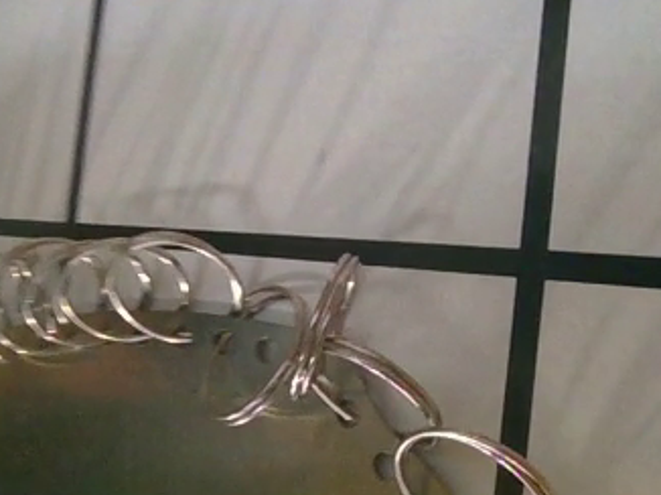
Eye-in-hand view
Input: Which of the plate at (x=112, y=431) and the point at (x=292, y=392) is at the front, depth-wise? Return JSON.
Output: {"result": "point at (x=292, y=392)"}
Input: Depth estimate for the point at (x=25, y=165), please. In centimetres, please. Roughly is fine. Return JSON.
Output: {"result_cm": 18}
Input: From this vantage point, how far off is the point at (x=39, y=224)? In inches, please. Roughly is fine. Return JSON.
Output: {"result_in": 7}
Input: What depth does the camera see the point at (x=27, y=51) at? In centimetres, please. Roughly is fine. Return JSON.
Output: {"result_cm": 18}
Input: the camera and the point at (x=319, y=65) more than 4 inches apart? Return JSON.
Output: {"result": true}
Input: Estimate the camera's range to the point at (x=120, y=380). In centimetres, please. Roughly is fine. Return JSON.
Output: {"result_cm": 15}
